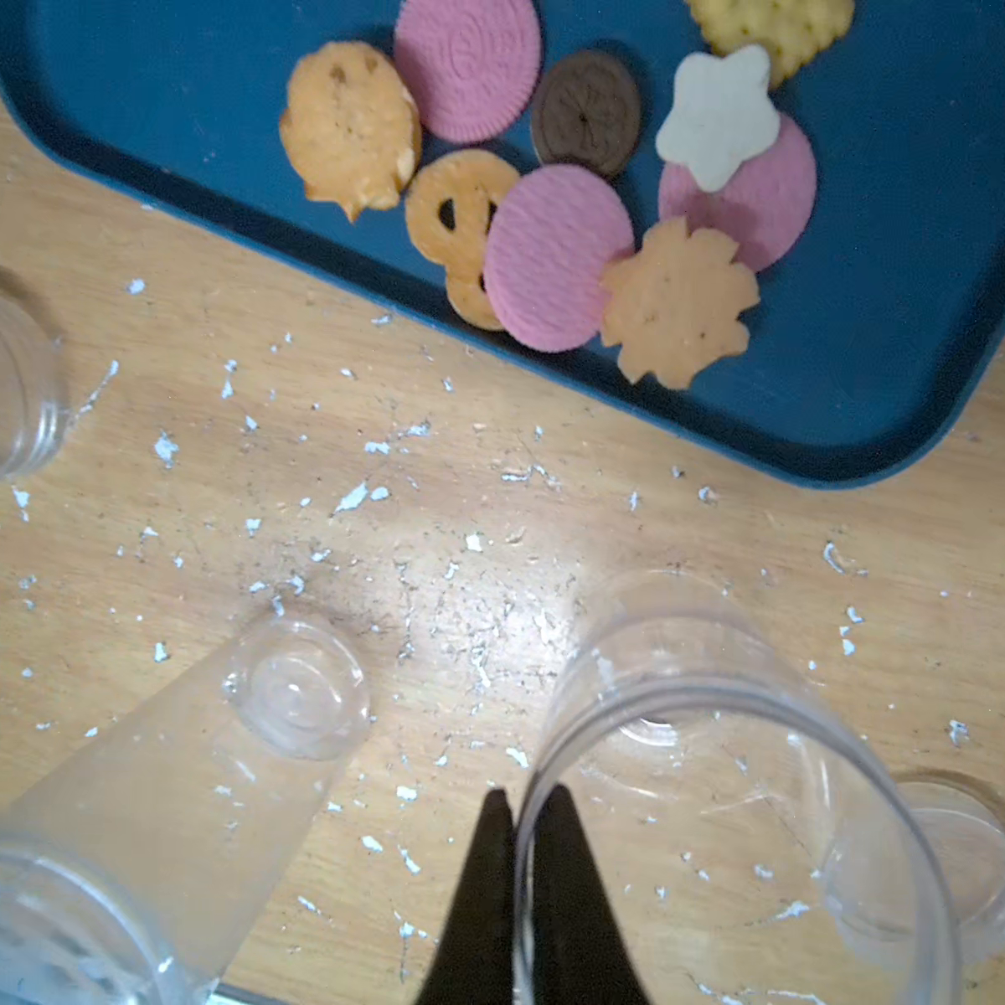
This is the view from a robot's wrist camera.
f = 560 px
Width across the orange cookie at x=347, y=127, please. Answer in centimeters. Digits only.
4.0
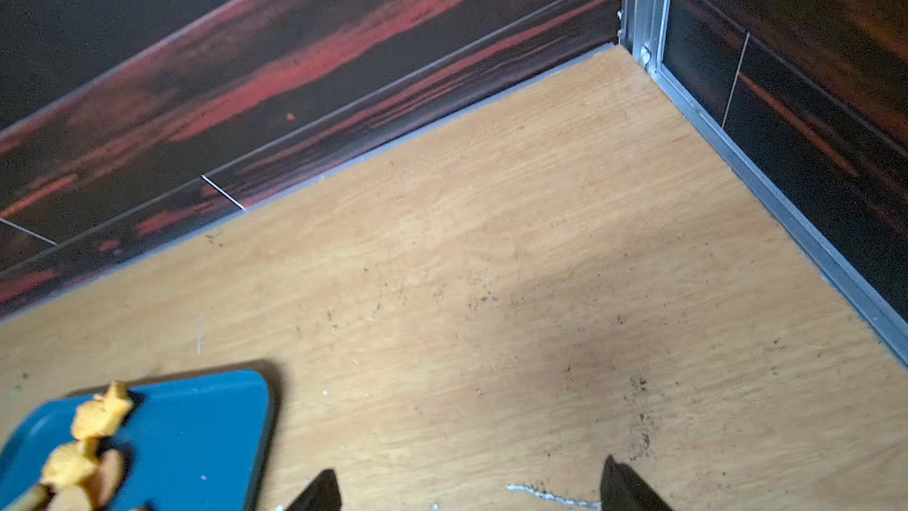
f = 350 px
Width across the yellow cookie at x=100, y=413, please. Answer in centimeters. Digits only.
3.4
